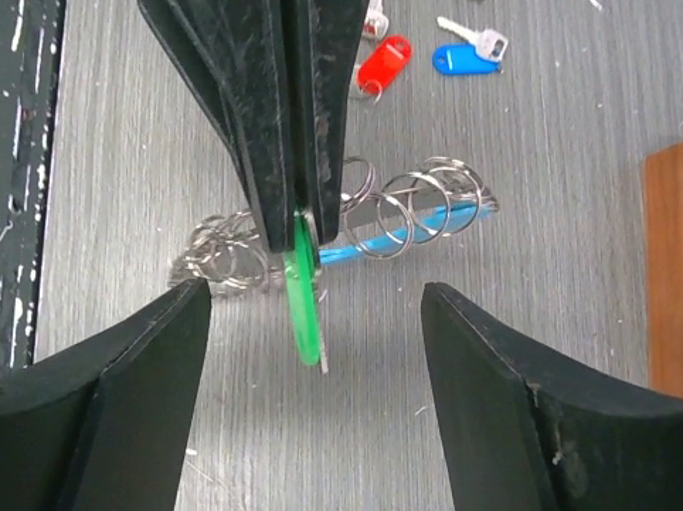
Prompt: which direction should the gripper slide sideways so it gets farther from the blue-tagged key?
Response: left

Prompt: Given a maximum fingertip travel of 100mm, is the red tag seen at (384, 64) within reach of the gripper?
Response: no

